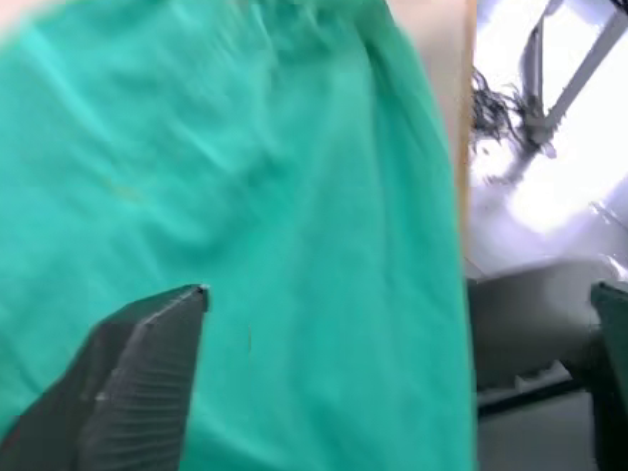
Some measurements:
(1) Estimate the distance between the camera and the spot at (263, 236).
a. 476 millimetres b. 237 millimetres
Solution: b
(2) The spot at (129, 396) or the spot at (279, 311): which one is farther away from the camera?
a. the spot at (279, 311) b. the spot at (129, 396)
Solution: a
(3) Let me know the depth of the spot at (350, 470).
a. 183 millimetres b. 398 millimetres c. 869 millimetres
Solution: a
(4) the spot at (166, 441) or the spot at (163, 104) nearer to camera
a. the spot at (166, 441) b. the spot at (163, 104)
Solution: a
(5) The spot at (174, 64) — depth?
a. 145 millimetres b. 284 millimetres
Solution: b
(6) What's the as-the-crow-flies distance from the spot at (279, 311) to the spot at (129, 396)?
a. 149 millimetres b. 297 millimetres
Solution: a
